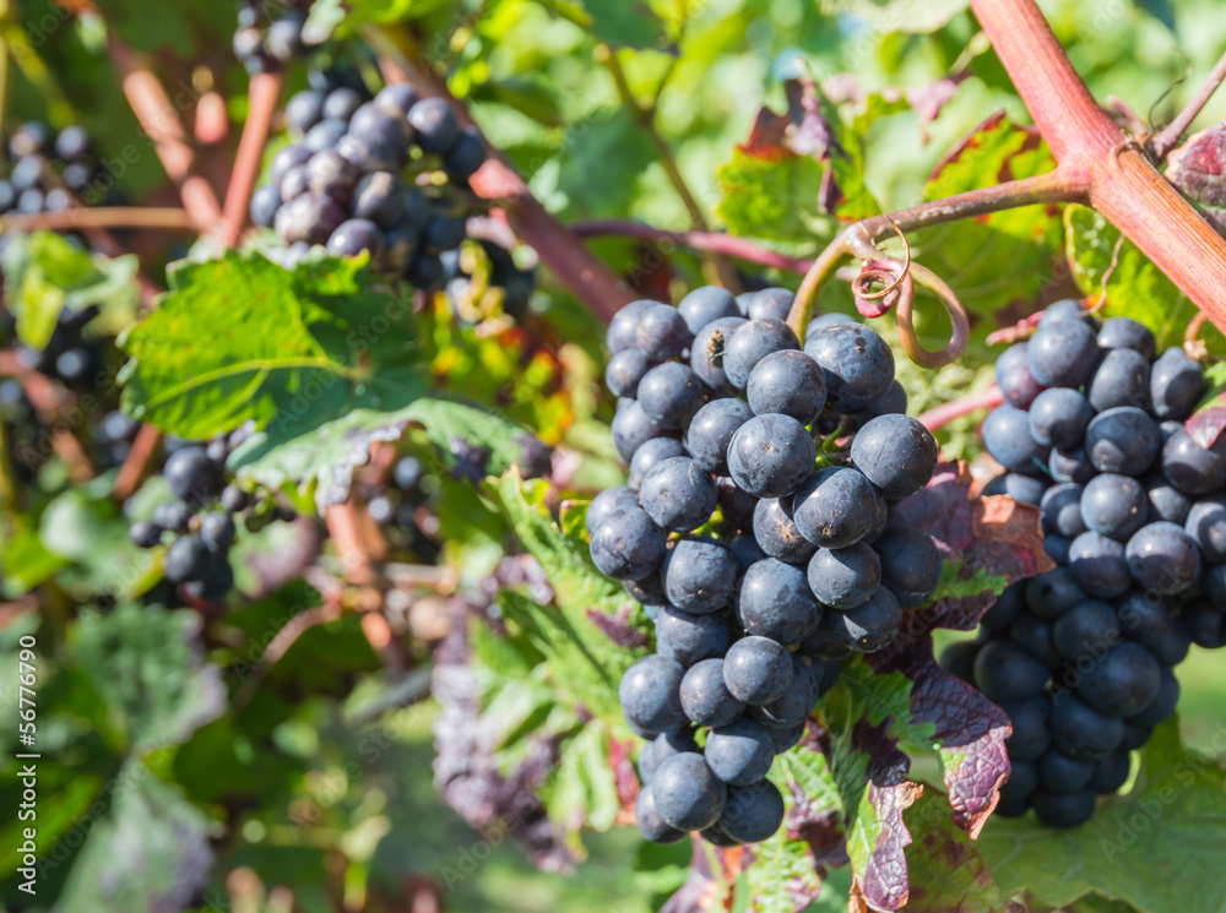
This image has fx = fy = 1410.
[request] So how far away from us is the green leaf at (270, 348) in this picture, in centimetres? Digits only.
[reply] 36.1
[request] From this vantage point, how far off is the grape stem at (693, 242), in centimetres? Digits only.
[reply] 38.2
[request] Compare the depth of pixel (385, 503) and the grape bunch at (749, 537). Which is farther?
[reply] pixel (385, 503)
